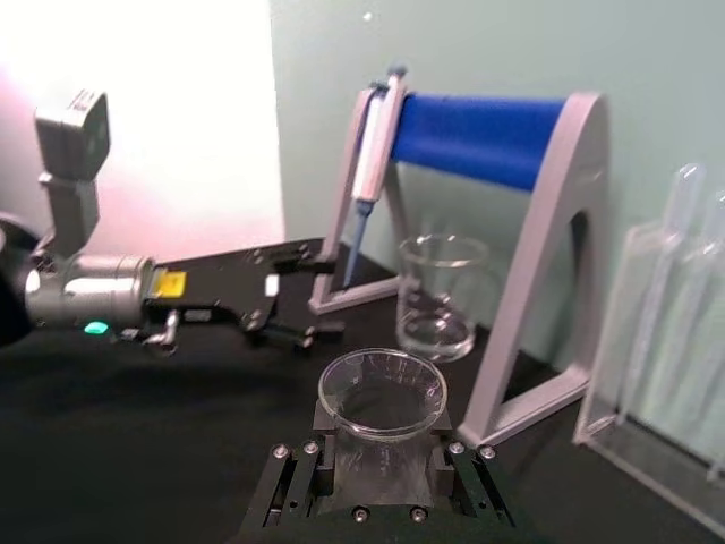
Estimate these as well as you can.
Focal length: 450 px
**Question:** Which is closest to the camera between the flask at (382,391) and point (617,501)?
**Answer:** The flask at (382,391) is in front.

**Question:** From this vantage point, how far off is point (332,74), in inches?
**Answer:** Approximately 29.5 inches.

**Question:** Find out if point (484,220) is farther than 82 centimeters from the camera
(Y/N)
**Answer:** N

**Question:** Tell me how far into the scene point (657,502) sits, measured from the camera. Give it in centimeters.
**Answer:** I'd estimate 31.8 centimeters.

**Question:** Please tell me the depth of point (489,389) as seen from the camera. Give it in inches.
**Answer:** Close to 13.9 inches.

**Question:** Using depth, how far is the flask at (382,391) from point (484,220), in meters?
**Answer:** It's about 0.397 meters.

